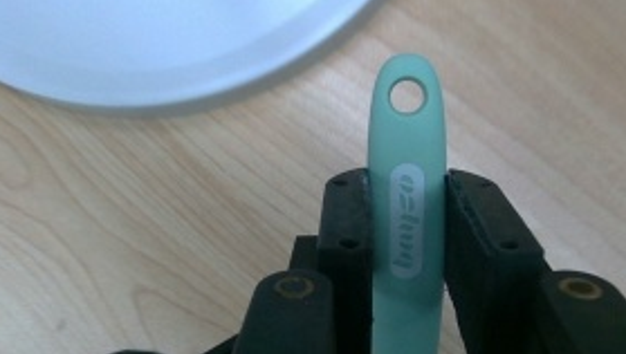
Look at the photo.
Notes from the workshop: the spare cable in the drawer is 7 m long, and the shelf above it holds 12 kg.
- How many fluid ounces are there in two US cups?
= There are 16 US fluid ounces in two US cups.
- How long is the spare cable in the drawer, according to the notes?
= The spare cable is 7 m long.
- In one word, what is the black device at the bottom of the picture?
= Gripper
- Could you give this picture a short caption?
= A mint green handle with a hole in its end is held firmly near a pale, round-edged item.
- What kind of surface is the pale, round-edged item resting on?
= It is resting on a light wood-grain surface.
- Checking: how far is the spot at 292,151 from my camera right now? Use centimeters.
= 16.2
